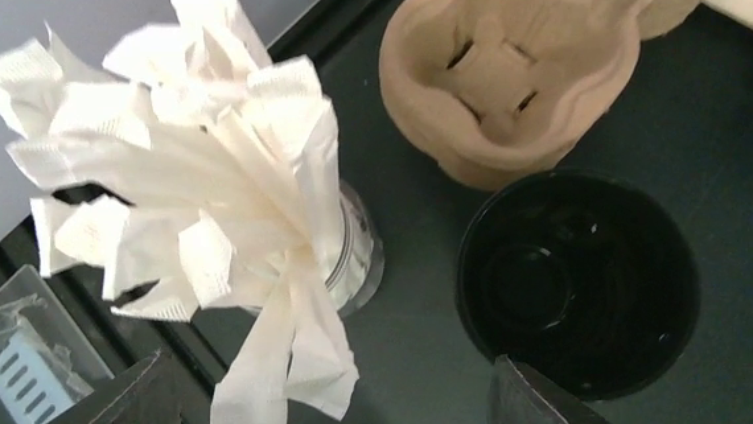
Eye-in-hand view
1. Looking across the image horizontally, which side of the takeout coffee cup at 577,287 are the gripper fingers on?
Left
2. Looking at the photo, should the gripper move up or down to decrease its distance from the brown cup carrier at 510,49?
Up
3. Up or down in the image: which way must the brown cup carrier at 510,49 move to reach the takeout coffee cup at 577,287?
Down
